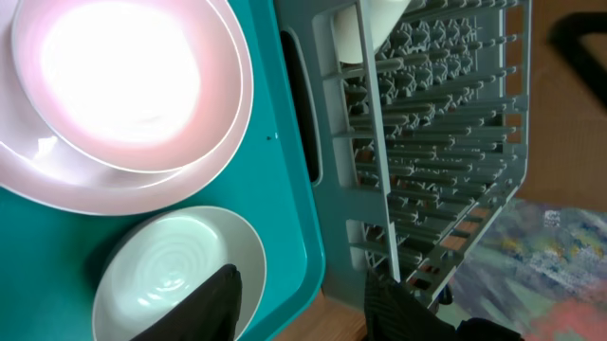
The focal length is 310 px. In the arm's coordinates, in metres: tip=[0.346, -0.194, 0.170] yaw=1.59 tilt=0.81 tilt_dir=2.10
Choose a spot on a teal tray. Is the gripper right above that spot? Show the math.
Teal tray: pixel (58, 242)
Going straight down, the gripper lands at: (148, 203)
Gap right in the picture ≈ -0.049 m
Gap up in the picture ≈ -0.023 m
Picture right, in the arm's axes = (cos(yaw), sin(yaw)) = (cos(1.59), sin(1.59)) = (-0.019, 1.000)
Picture up, in the arm's axes = (-sin(yaw), cos(yaw)) = (-1.000, -0.019)
Move = gap right * picture right + gap up * picture up = -0.049 * (-0.019, 1.000) + (-0.023) * (-1.000, -0.019) = (0.024, -0.049) m
New position = tip + move = (0.346, -0.194) + (0.024, -0.049) = (0.370, -0.243) m
Distance to move = sqrt(0.024^2 + (-0.049)^2) = 0.055 m
Lined up (within 0.02 m)? 0.055 >= 0.02, so no
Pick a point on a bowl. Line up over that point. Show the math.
Bowl: pixel (131, 80)
Going straight down, the gripper lands at: (148, 203)
Gap right in the picture ≈ -0.004 m
Gap up in the picture ≈ 0.084 m
Picture right, in the arm's axes = (cos(yaw), sin(yaw)) = (cos(1.59), sin(1.59)) = (-0.019, 1.000)
Picture up, in the arm's axes = (-sin(yaw), cos(yaw)) = (-1.000, -0.019)
Move = gap right * picture right + gap up * picture up = -0.004 * (-0.019, 1.000) + 0.084 * (-1.000, -0.019) = (-0.084, -0.006) m
New position = tip + move = (0.346, -0.194) + (-0.084, -0.006) = (0.262, -0.200) m
Distance to move = sqrt((-0.084)^2 + (-0.006)^2) = 0.084 m
Already lined up (within 0.02 m)? 0.084 >= 0.02, so no
